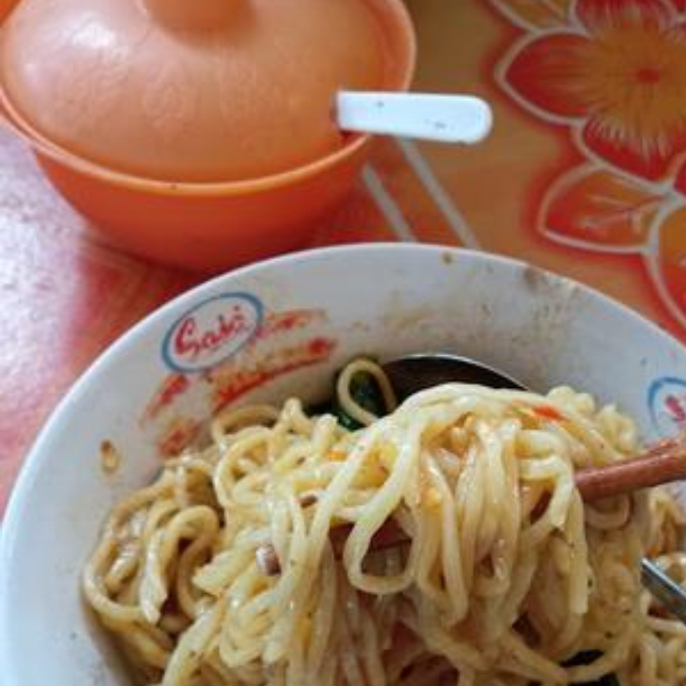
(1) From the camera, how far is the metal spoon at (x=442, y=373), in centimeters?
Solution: 43.9 centimeters.
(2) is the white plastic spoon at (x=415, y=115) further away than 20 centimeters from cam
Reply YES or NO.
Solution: YES.
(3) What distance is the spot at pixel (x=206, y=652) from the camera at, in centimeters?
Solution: 38.8 centimeters.
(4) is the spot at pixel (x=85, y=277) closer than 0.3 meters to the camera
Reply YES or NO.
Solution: NO.
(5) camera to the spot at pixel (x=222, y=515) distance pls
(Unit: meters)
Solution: 0.416 meters.
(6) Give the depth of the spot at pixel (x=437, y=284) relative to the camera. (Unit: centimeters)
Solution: 43.1 centimeters.
